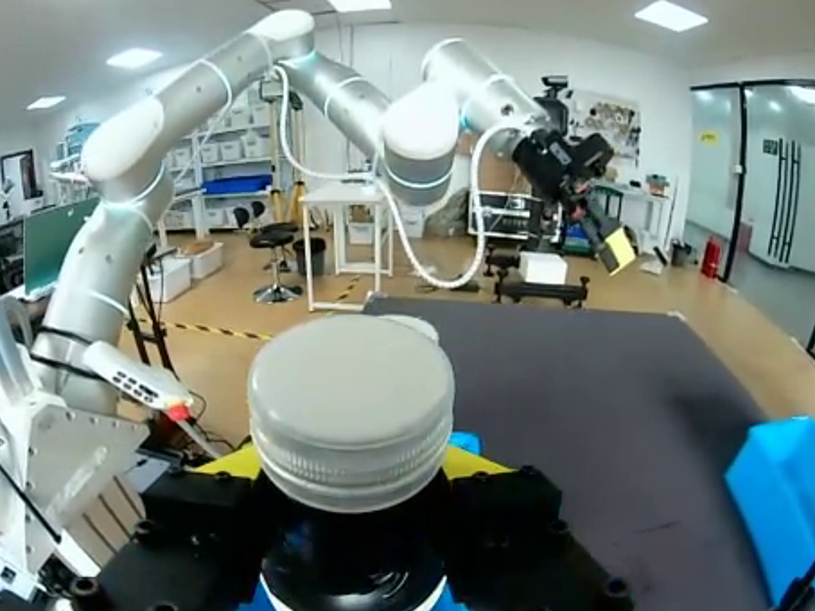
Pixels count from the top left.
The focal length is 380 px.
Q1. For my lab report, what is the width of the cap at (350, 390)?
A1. about 1.6in

